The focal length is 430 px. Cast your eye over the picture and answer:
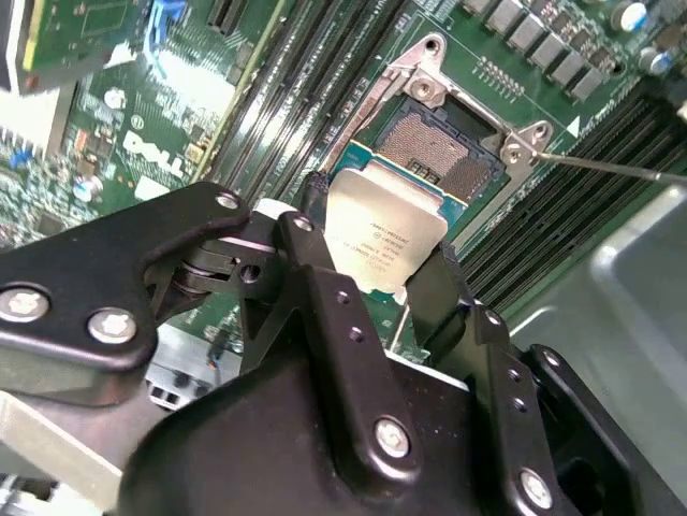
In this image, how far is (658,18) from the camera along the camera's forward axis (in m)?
0.146

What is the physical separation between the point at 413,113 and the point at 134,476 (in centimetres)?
14.9

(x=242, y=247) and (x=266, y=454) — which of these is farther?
(x=242, y=247)

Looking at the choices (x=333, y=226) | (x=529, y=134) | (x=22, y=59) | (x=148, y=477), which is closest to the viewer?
(x=148, y=477)

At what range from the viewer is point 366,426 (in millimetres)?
61

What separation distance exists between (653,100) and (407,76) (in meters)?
0.091

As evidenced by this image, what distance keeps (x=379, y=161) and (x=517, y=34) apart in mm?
65

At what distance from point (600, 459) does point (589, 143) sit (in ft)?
0.415

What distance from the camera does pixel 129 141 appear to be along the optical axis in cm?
17.7

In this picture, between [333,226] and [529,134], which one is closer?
[333,226]

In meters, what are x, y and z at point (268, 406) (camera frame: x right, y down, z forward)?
(-0.011, 0.023, 0.064)

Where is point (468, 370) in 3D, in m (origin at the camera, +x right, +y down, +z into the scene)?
(0.031, 0.028, 0.103)

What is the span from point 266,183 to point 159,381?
0.171m

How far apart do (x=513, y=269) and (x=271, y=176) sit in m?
0.123

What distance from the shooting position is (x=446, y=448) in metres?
0.075

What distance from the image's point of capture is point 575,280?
20.2 cm

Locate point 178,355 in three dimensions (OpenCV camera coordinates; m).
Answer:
(-0.104, 0.064, 0.271)

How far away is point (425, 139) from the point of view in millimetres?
170

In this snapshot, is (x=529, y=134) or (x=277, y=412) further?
(x=529, y=134)

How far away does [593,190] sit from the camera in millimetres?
181

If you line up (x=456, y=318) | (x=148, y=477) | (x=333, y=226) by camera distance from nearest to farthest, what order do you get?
(x=148, y=477) → (x=456, y=318) → (x=333, y=226)

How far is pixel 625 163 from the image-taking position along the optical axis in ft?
0.567

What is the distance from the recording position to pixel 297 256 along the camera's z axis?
98mm
